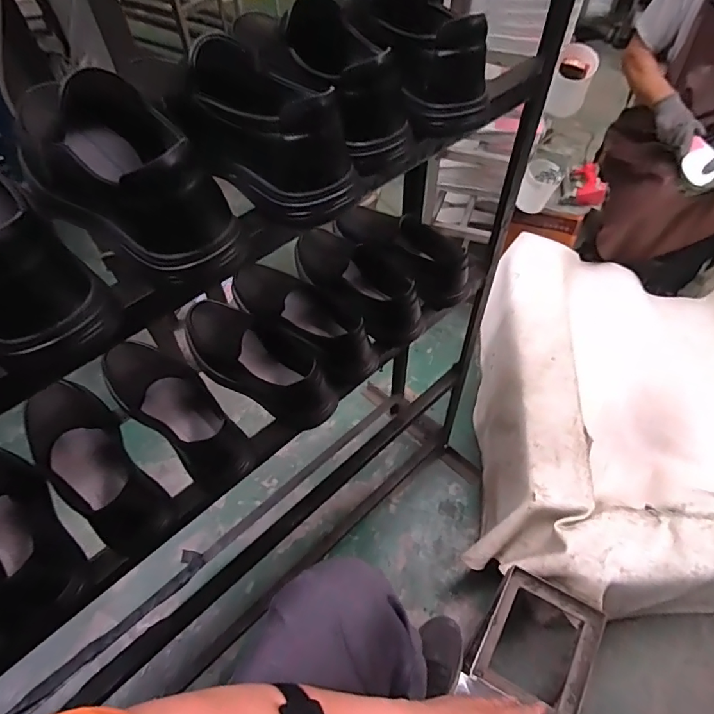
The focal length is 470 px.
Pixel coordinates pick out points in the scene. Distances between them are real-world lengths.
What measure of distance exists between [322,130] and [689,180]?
4.689 ft

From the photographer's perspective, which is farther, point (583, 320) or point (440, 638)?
point (583, 320)

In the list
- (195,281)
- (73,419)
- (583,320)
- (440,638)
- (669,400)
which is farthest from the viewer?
(583,320)

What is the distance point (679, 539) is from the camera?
2.760 feet

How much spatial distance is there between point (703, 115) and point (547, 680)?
5.524ft

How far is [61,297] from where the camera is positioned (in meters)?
0.299

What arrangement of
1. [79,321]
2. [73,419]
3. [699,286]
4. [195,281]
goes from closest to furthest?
[79,321], [195,281], [73,419], [699,286]

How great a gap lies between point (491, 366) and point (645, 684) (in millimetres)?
846

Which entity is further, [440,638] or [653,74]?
[653,74]

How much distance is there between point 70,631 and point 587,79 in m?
1.660

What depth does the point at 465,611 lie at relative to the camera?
108.4 cm

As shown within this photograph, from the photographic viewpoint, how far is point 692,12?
1409 millimetres

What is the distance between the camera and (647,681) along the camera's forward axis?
3.252 ft

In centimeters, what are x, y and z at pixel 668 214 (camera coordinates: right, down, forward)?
(96.0, -42.8, 143.7)

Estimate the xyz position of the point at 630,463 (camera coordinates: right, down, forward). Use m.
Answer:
(0.644, 0.254, 1.049)

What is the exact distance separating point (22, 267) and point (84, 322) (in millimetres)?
43

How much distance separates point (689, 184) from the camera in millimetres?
1355

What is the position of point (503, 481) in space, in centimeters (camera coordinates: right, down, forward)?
(34.3, 29.5, 104.7)

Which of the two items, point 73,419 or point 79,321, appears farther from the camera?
point 73,419

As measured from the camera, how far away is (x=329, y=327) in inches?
28.41

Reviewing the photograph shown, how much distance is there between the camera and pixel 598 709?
96.4 centimetres

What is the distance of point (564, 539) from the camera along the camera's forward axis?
854 mm

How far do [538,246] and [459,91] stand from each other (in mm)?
994
